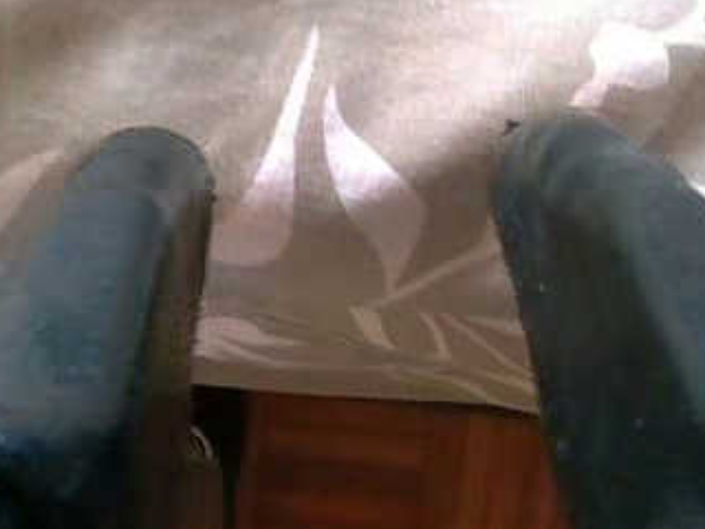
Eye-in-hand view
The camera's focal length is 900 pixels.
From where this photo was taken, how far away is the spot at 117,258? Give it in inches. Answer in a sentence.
Looking through the camera, the spot at 117,258 is about 2.7 in away.

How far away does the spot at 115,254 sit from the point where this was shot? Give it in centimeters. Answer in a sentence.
Measured from the camera, the spot at 115,254 is 6.9 cm away.

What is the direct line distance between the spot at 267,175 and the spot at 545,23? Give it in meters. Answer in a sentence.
The segment joining the spot at 267,175 and the spot at 545,23 has a length of 0.043 m.

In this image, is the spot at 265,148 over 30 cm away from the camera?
no

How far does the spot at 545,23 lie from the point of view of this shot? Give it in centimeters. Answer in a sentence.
Along the camera's viewing axis, the spot at 545,23 is 11.8 cm out.

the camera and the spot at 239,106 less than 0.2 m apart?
yes

